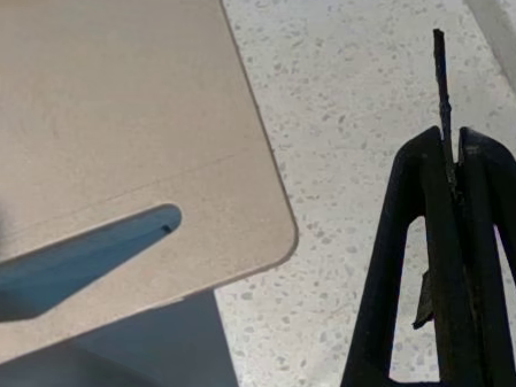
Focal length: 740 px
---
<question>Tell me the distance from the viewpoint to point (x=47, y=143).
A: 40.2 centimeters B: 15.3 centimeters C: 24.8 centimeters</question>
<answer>A</answer>
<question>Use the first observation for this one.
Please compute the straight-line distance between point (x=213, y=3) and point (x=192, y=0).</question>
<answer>1.2 centimeters</answer>
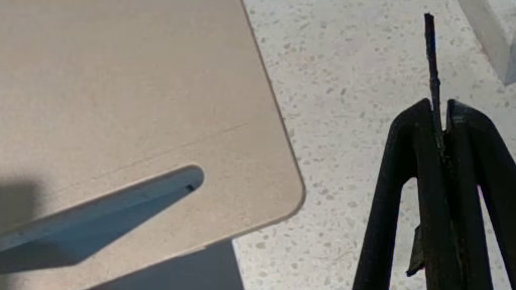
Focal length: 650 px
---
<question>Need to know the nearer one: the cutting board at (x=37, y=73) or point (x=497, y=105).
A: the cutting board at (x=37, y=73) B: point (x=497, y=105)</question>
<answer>B</answer>
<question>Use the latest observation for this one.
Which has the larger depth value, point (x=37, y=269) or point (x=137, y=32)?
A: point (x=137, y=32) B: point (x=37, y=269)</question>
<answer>A</answer>
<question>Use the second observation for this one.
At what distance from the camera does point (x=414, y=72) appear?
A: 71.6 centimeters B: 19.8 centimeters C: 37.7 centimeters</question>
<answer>C</answer>
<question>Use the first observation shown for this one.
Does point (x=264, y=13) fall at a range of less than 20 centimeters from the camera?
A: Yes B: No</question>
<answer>B</answer>
